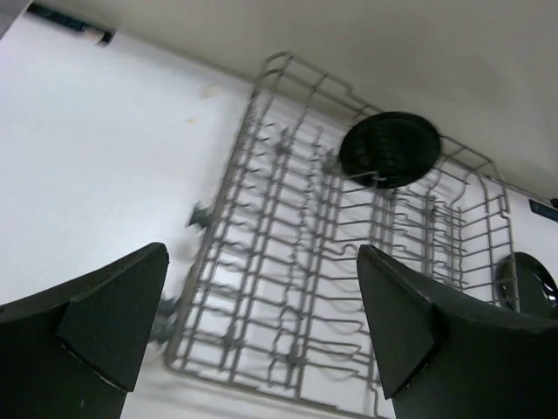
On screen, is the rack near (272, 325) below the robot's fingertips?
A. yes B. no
A. yes
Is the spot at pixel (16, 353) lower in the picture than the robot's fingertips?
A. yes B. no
A. yes
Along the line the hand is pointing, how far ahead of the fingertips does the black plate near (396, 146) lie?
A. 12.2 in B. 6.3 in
A. 12.2 in
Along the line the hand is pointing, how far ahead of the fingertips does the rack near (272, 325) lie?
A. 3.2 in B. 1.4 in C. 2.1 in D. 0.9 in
A. 3.2 in
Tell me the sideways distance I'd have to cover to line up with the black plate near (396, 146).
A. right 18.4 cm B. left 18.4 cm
A. right 18.4 cm
